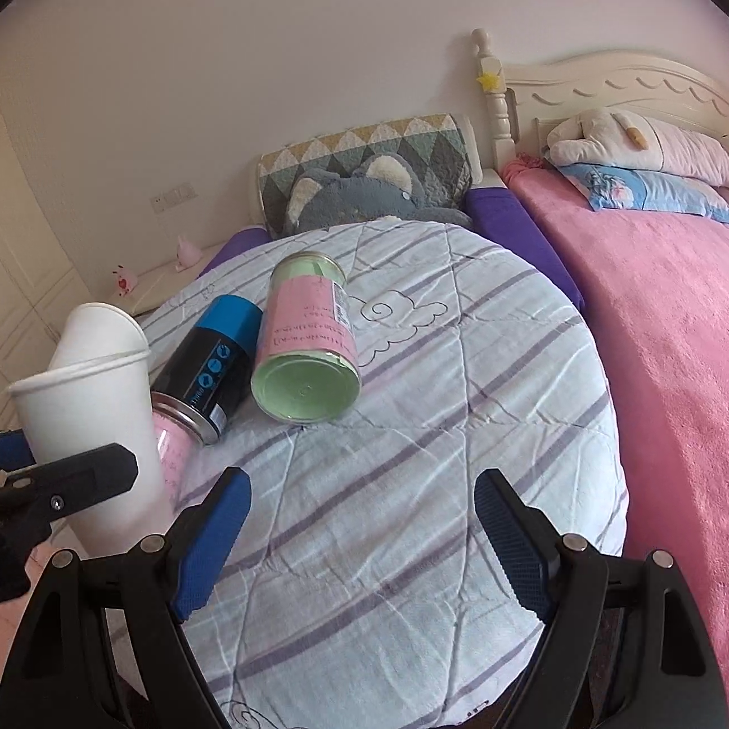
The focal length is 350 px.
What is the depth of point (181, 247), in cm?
120.5
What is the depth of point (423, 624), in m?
0.127
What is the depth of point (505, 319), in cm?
24.6
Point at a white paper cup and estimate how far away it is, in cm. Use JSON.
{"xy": [97, 329], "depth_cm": 9.7}
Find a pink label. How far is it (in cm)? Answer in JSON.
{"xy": [306, 316], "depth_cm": 20.8}
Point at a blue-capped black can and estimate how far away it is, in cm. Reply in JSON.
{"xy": [199, 387], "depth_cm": 21.6}
